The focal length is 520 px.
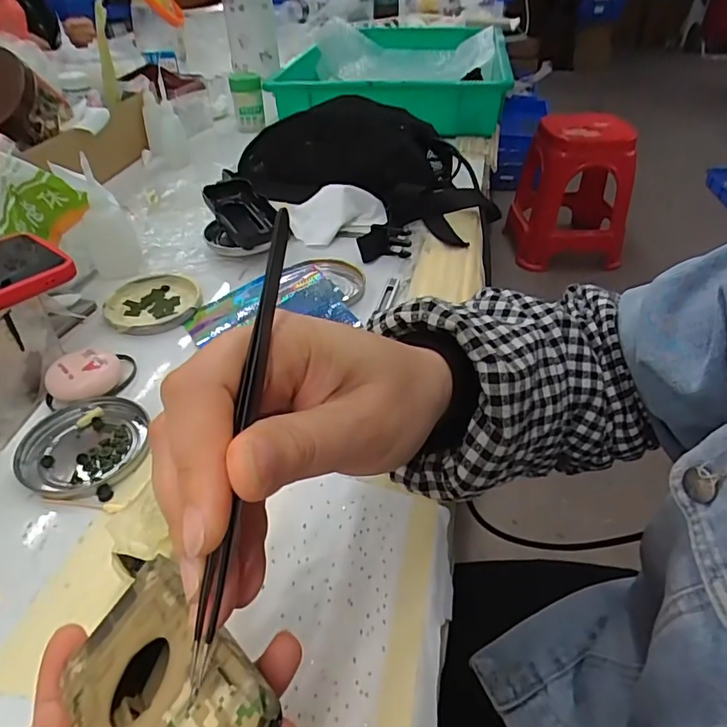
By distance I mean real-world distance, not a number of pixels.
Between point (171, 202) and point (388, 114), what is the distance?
0.914 ft

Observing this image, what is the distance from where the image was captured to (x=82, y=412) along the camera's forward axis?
36.4cm

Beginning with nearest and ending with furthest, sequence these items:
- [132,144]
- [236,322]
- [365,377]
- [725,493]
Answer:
[365,377]
[725,493]
[236,322]
[132,144]

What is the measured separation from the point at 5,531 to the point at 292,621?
0.176 meters

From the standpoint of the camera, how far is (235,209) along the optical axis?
557 mm

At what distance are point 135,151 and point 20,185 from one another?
0.370m

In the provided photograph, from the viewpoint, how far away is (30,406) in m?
0.372

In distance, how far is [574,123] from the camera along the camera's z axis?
1.842 metres

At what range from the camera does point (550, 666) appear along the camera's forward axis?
0.391 metres

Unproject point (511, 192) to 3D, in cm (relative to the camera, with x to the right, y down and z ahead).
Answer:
(73.4, -84.9, 259.9)

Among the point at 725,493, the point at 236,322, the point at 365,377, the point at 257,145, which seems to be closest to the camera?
the point at 365,377

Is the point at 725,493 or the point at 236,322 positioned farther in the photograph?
the point at 236,322

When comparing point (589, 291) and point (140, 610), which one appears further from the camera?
point (589, 291)

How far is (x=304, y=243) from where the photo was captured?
0.555 metres

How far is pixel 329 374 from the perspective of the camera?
0.173 metres

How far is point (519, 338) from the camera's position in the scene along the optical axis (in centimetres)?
25.3

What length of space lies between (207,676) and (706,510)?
0.220 m

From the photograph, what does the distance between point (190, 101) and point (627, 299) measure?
0.809 meters

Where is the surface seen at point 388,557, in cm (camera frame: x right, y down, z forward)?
(1.3, 10.5, 28.1)

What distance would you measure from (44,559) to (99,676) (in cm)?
14.6

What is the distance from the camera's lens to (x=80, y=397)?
362 mm

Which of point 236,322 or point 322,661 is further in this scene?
point 236,322

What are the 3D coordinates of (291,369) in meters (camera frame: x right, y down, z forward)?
(-0.023, 0.002, 0.165)
